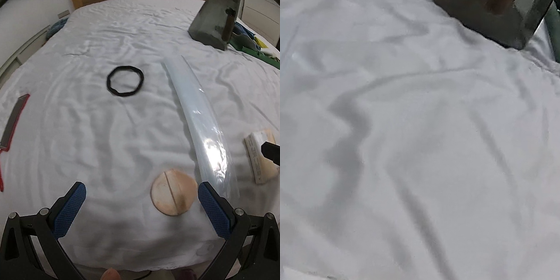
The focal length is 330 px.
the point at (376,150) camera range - 0.213 m
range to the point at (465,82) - 0.286 m
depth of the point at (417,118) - 0.241 m
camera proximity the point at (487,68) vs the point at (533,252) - The point at (533,252)
